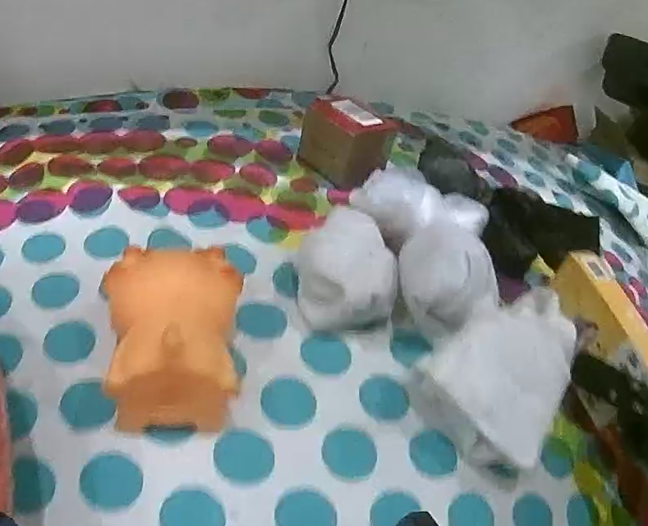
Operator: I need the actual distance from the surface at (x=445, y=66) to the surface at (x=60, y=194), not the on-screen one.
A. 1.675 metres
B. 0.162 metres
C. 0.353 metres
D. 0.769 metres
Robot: C.
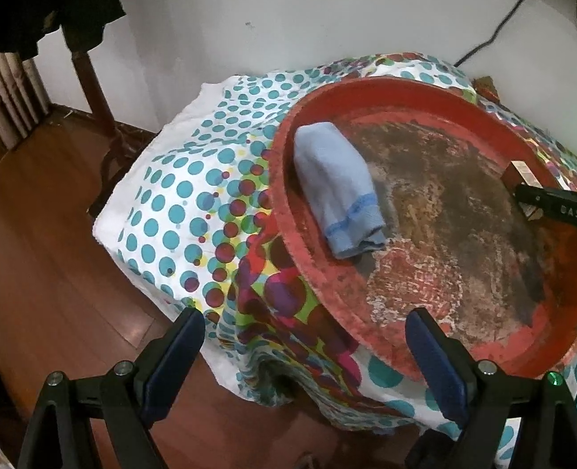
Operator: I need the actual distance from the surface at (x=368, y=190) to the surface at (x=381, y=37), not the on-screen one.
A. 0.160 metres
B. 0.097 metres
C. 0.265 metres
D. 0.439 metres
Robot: D.
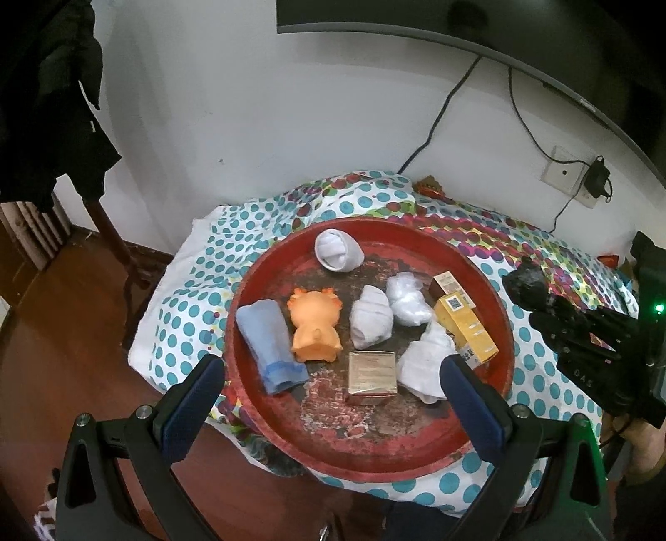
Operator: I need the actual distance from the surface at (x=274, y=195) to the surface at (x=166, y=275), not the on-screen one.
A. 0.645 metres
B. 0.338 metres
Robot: B.
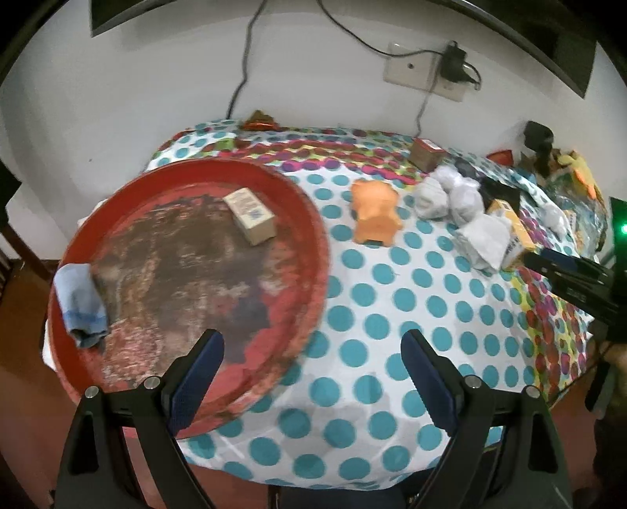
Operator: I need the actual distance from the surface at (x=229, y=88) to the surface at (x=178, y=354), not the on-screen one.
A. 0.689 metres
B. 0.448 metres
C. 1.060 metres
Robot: B.
